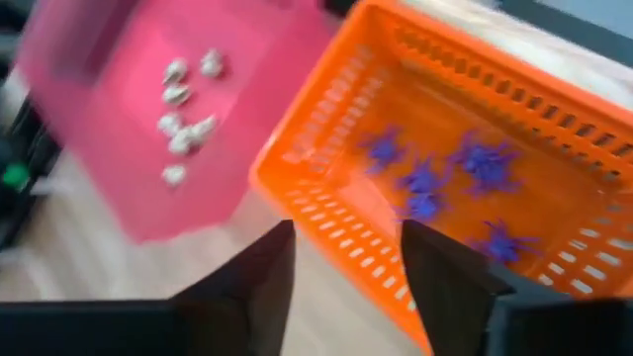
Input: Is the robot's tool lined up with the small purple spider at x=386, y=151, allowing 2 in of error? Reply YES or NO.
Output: YES.
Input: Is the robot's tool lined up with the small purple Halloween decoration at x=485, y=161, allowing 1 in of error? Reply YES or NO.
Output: NO.
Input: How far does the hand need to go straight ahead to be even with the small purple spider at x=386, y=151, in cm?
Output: 9.4 cm.
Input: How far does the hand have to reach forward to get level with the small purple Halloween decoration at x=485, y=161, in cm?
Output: 6.8 cm.
